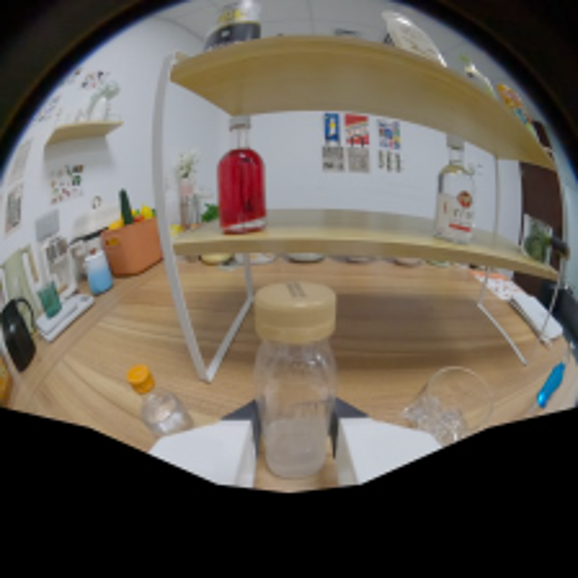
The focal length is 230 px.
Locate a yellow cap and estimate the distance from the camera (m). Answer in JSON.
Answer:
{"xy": [140, 378], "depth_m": 0.111}

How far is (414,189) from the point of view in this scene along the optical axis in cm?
164.1

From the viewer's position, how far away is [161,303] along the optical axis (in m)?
0.40

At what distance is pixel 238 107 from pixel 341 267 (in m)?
0.43

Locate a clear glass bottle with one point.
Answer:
[295,388]

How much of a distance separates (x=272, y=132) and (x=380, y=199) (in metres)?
1.11

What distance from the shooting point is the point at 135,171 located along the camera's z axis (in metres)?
0.81

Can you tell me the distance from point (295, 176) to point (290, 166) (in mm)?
104

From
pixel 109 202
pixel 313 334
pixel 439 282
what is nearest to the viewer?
pixel 313 334

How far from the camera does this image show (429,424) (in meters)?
0.10

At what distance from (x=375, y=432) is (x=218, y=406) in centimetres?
17.3

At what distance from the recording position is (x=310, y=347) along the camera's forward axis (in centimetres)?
10.1

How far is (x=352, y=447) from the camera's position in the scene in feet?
0.24

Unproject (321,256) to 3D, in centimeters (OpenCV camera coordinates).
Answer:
(8.4, -8.9, 58.2)

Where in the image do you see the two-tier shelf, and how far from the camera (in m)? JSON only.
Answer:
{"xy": [349, 236], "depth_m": 0.152}

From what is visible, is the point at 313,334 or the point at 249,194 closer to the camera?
the point at 313,334

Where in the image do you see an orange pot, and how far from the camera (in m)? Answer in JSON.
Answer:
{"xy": [132, 246], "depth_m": 0.512}

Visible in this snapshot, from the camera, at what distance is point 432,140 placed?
1382 mm

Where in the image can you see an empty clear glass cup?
(445,403)

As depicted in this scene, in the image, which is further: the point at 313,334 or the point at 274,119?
the point at 274,119

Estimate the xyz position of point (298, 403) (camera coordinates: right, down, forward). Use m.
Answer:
(0.004, 0.055, 0.099)

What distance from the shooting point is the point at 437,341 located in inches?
10.76

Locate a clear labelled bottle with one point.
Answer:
[455,194]
